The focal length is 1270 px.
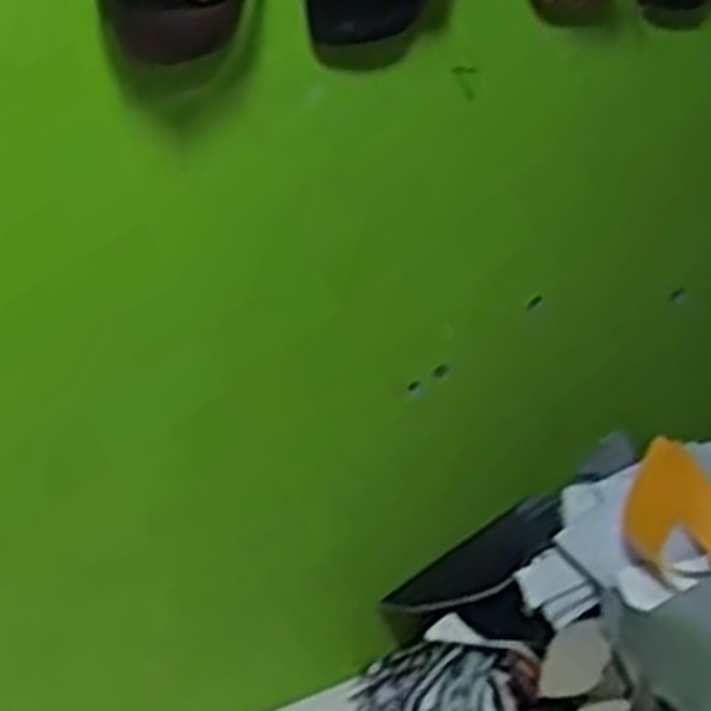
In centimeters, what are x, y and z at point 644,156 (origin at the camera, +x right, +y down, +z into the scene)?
(28.7, -19.8, 126.0)

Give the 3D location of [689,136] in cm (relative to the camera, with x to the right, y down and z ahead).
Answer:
(32.8, -21.5, 124.0)

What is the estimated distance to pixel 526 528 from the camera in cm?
102.3

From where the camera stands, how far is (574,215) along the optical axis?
1.341 m

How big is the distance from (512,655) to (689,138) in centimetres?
56.6

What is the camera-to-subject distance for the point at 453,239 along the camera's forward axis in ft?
4.163

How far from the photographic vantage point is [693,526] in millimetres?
1006

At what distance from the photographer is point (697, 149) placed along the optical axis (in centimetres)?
130.1

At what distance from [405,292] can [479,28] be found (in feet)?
1.380

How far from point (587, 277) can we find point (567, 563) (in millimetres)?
538

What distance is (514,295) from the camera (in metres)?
1.355

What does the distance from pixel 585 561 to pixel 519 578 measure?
5.1 cm

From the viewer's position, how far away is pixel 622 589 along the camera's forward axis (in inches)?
37.22

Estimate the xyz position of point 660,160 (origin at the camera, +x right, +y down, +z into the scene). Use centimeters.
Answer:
(31.2, -20.0, 129.4)

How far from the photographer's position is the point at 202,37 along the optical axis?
0.712m

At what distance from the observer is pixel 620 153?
1252 millimetres
